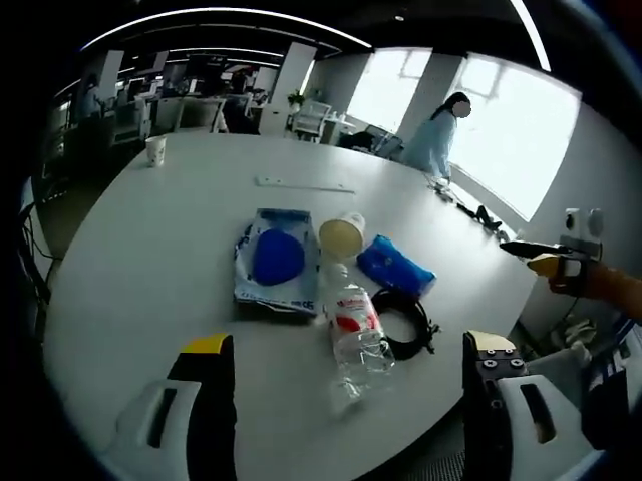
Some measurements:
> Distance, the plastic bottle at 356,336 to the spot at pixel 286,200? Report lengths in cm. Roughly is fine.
roughly 36 centimeters
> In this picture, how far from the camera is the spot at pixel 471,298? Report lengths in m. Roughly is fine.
roughly 0.41 meters
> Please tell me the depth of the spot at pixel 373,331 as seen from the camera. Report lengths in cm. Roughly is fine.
roughly 21 centimeters
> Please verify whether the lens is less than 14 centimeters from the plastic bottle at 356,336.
no
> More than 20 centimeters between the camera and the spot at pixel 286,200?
yes
